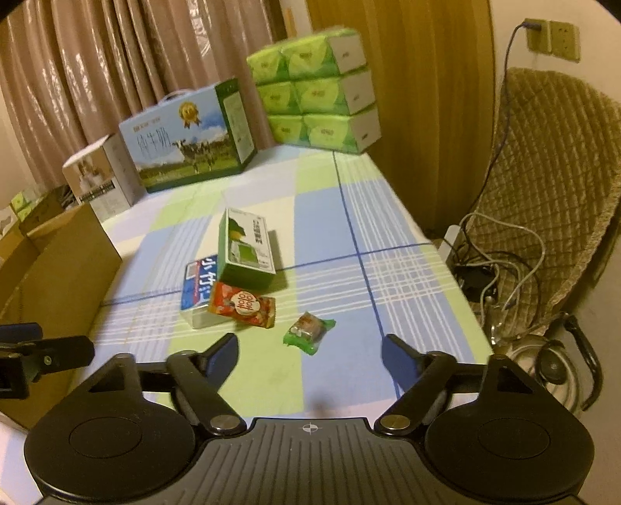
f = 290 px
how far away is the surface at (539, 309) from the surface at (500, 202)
approx 30.5 centimetres
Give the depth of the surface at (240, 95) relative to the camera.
55.6 centimetres from the camera.
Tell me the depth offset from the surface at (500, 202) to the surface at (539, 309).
I'd say -12.6 centimetres.
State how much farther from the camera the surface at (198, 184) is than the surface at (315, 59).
Estimated 17.3 centimetres.
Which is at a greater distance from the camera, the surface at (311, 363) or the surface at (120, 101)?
Farther: the surface at (120, 101)
